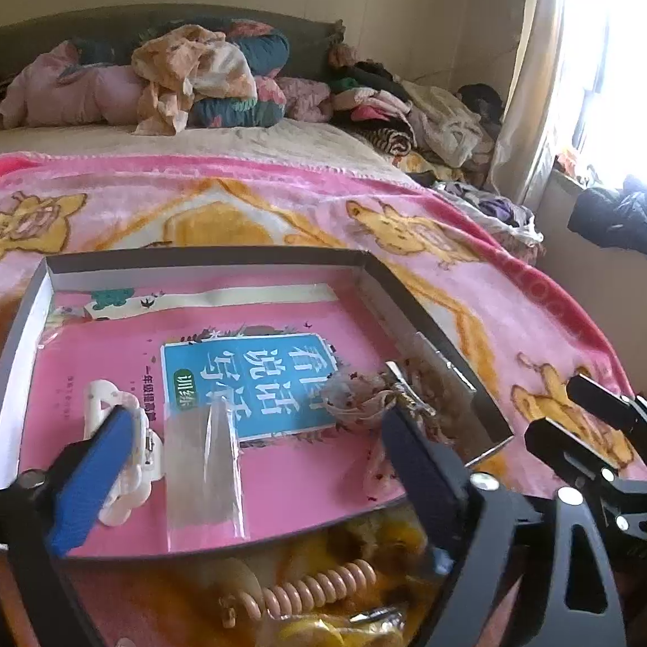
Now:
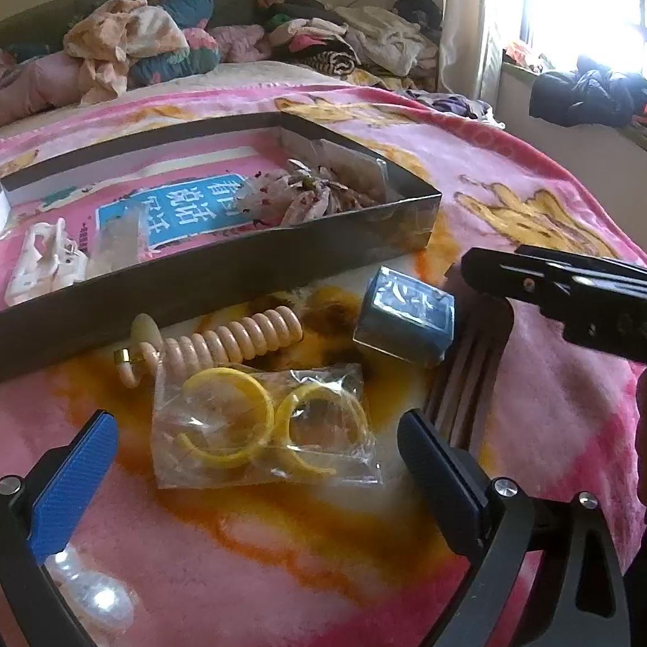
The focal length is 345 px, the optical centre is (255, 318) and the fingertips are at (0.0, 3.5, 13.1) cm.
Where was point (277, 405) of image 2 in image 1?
out of view
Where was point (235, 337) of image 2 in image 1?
[322, 588]
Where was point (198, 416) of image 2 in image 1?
out of view
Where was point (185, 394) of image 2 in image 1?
[280, 641]
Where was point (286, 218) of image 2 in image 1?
[376, 449]
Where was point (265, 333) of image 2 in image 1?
[347, 585]
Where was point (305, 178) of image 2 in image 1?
[400, 396]
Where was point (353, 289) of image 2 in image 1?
[416, 526]
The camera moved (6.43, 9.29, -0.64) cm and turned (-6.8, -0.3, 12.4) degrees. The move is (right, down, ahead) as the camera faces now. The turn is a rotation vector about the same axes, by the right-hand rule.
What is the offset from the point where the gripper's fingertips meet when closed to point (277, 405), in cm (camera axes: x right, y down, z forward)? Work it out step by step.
In image 1: out of view, so can't triangulate
Depth: about 11.9 cm
Right of the camera = (x - centre x) * depth / focal length = (277 - 255) * 11.9 / 345 = 0.8 cm
Down from the camera = (y - centre y) * depth / focal length = (405 - 318) * 11.9 / 345 = 3.0 cm
From the fingertips = (right, down, depth) - fingertips = (0.8, 3.0, 11.9) - (0.0, 3.5, 13.1) = (0.8, -0.5, -1.2) cm
Between the fingers? yes
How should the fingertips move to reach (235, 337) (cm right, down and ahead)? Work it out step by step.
In image 1: (322, 588)
Lens distortion: too large to triangulate
Depth: about 13.7 cm
Right of the camera = (x - centre x) * depth / focal length = (235 - 255) * 13.7 / 345 = -0.8 cm
Down from the camera = (y - centre y) * depth / focal length = (337 - 318) * 13.7 / 345 = 0.8 cm
From the fingertips = (right, down, depth) - fingertips = (-0.8, 0.8, 13.7) - (0.0, 3.5, 13.1) = (-0.8, -2.7, 0.6) cm
Between the fingers? no
